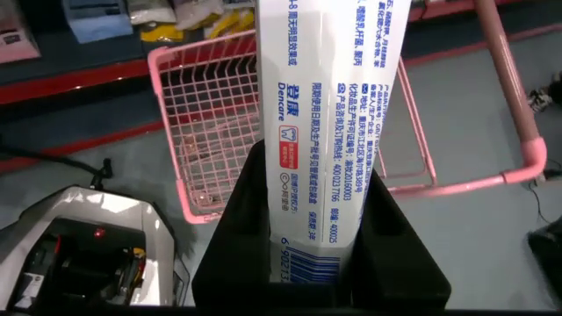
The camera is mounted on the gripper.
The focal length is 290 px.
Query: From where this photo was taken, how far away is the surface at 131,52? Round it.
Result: 68 centimetres
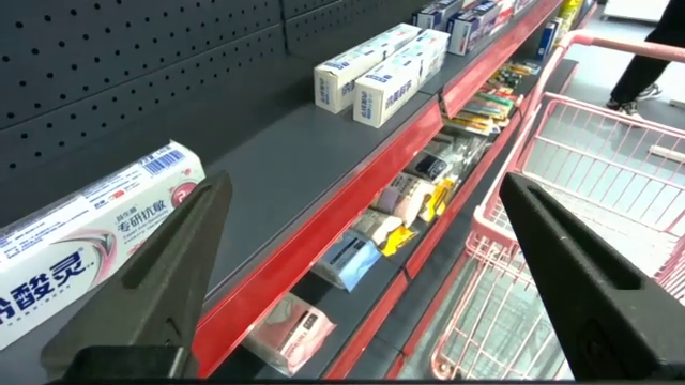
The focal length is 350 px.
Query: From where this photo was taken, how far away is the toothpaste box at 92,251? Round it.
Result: 26 centimetres
